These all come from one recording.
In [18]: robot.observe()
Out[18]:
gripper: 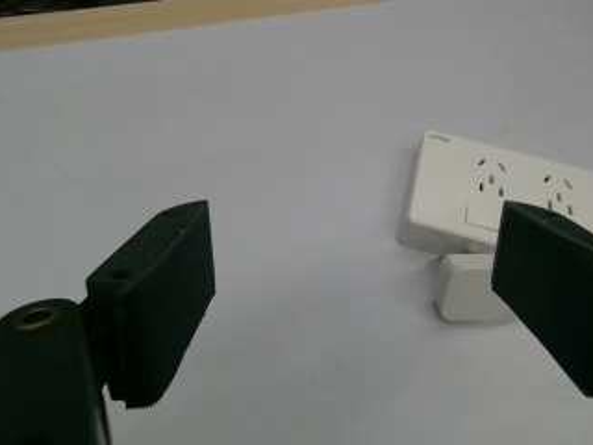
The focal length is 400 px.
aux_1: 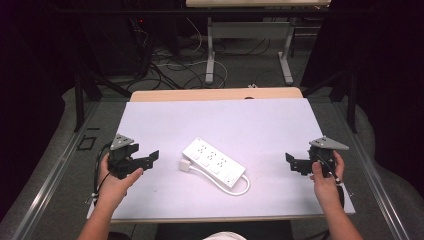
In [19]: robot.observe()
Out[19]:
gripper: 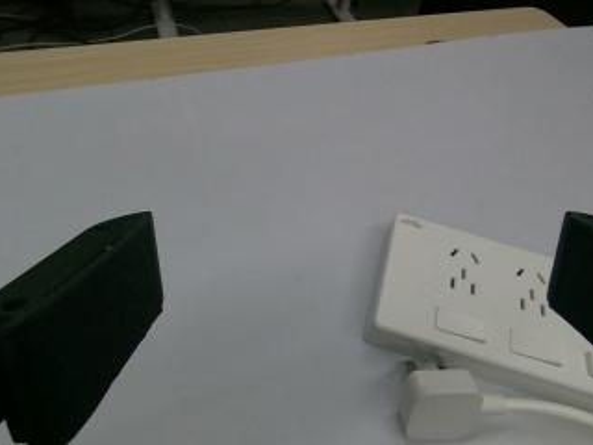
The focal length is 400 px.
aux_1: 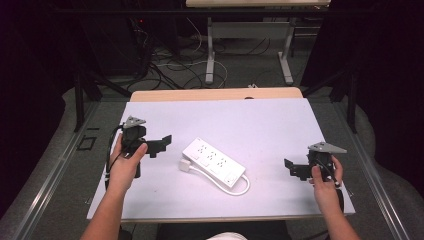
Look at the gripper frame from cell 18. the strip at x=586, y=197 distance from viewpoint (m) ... 0.246
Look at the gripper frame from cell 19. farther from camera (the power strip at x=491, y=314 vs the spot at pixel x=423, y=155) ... spot at pixel x=423, y=155
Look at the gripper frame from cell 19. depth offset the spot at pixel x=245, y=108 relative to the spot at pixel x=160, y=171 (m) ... 0.051
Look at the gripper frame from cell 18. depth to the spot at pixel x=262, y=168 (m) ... 0.291
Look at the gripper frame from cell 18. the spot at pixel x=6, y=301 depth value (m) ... 0.232
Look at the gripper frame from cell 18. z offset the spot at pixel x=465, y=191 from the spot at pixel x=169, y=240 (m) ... 0.161
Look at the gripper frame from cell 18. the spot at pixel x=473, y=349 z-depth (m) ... 0.214
